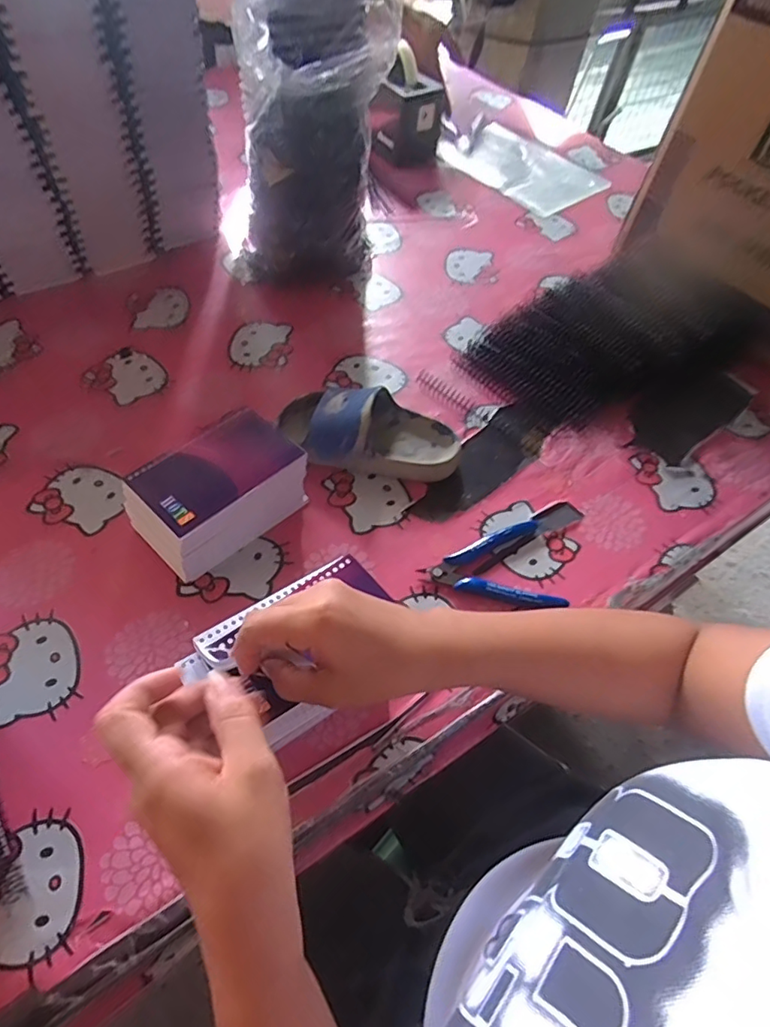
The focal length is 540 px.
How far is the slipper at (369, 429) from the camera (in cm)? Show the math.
Opposite edges: (278, 417), (460, 444)
True size parallel to the image plane ≈ 17.6 cm
Apparent size = √((460 - 278)² + (444 - 417)²) = 184 px
Distance from the camera = focal length · true size / apparent size = 540 · 17.6 / 184 = 51.7 cm
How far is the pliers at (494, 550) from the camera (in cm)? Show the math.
Opposite edges: (431, 573), (567, 606)
True size parallel to the image plane ≈ 12.2 cm
Apparent size = √((567 - 431)² + (606 - 573)²) = 140 px
Distance from the camera = focal length · true size / apparent size = 540 · 12.2 / 140 = 47.1 cm
